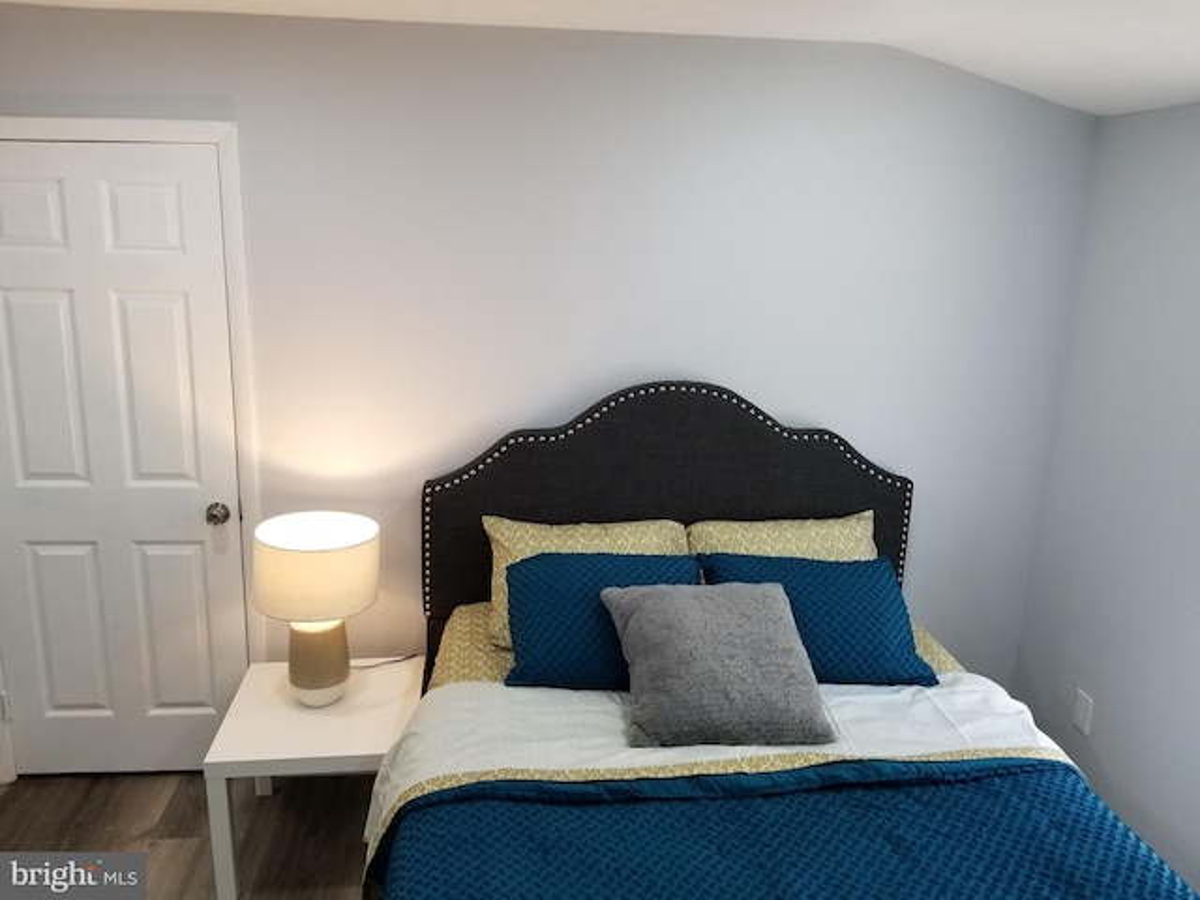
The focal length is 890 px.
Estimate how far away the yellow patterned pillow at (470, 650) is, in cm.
239.5
